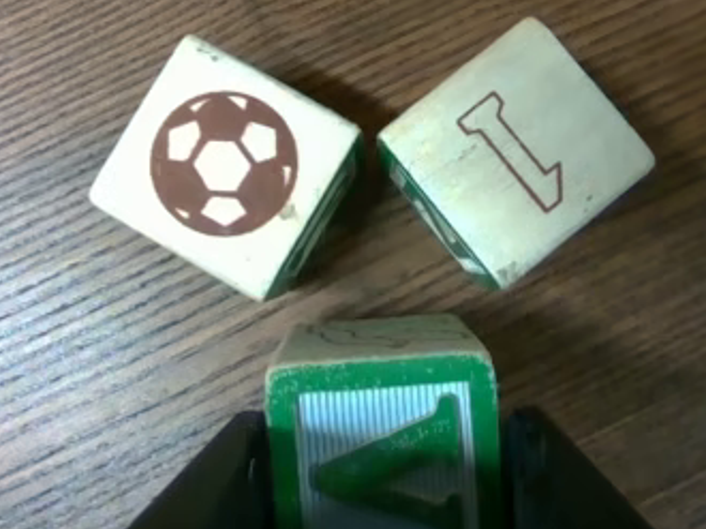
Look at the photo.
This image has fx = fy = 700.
<question>Which half of the frame is the worse place to drop a tool that must not touch the circle located at (225, 155), right or left?</question>
<answer>left</answer>
<question>Sweeping the circle located at (225, 155) away from the small green-printed cube located at (514, 150) means moving it which way in the image, right or left?</question>
<answer>left</answer>
